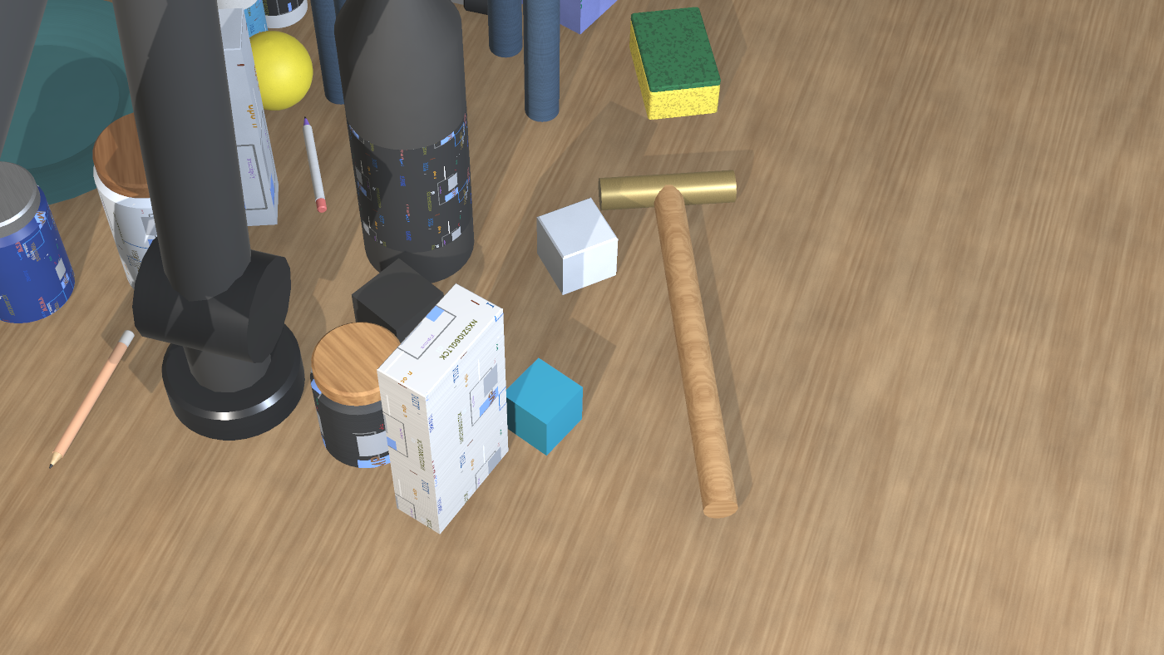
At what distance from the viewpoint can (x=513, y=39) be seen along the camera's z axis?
1422 mm

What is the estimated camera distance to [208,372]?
115.8 cm

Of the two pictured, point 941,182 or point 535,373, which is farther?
point 941,182

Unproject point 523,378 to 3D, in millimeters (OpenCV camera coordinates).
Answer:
(-43, 37, 1180)

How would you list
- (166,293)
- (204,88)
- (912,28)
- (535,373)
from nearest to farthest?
1. (204,88)
2. (166,293)
3. (535,373)
4. (912,28)

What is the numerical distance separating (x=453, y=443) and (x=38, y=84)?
572 mm

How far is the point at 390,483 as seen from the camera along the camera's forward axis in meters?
1.173

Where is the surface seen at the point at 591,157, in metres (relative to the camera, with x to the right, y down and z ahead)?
(0.008, -0.143, 1.367)

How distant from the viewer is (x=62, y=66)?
141.6cm

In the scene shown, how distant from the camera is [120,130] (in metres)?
1.187

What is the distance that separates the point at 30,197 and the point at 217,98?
0.264m

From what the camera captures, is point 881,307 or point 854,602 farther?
point 881,307

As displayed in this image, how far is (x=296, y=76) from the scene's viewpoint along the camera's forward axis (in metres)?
1.353

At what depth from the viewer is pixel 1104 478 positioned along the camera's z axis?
1186mm

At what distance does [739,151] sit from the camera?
137.4 cm

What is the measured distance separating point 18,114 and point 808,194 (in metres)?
0.670

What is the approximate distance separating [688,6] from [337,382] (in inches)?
22.11
